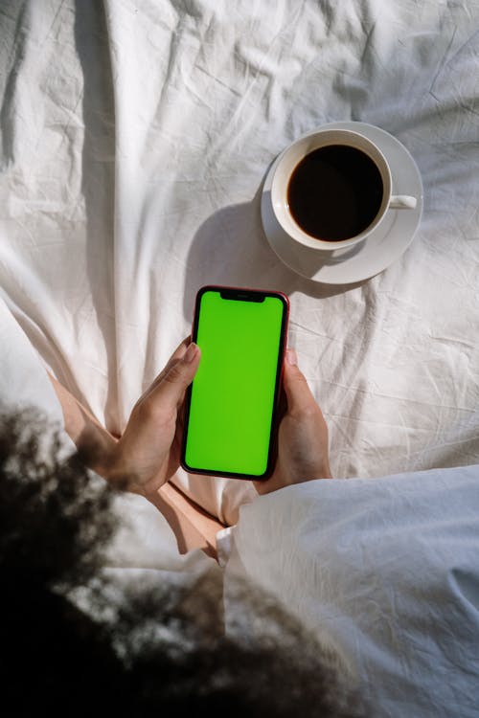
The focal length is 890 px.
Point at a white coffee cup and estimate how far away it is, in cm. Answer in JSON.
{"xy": [309, 147], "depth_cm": 71.4}
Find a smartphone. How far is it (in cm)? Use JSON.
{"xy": [235, 382], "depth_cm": 75.2}
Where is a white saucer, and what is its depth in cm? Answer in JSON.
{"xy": [375, 243], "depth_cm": 74.0}
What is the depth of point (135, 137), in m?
0.768
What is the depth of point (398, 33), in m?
0.746
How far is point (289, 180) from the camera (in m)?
0.725
